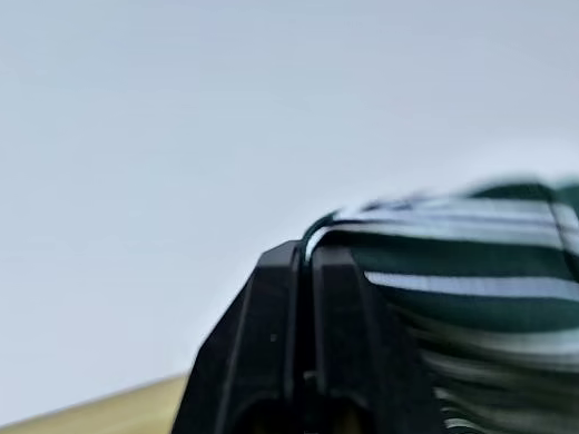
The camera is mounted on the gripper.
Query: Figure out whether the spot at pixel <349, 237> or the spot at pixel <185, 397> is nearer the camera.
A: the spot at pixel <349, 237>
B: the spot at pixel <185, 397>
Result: B
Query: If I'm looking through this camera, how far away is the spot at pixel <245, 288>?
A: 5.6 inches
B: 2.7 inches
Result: B
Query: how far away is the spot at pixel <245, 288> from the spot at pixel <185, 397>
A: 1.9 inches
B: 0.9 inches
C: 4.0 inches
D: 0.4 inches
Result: B
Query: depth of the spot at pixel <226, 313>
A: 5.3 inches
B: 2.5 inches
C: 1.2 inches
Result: B
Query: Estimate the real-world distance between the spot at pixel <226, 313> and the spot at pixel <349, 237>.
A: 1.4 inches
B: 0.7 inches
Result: A
